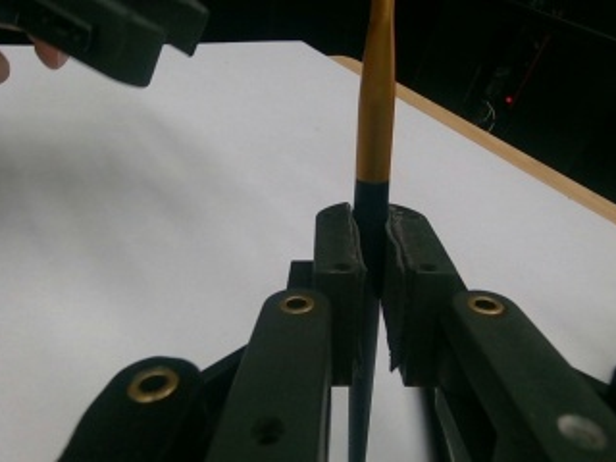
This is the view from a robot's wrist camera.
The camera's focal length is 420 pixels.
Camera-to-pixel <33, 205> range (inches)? about 9.4 inches
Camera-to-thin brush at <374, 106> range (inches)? about 3.2 inches
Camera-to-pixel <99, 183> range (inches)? about 10.3 inches
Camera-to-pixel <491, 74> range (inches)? about 67.3 inches
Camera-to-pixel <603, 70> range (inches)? about 52.3 inches
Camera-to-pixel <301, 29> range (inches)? about 53.9 inches
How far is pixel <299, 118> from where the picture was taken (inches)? about 15.3 inches
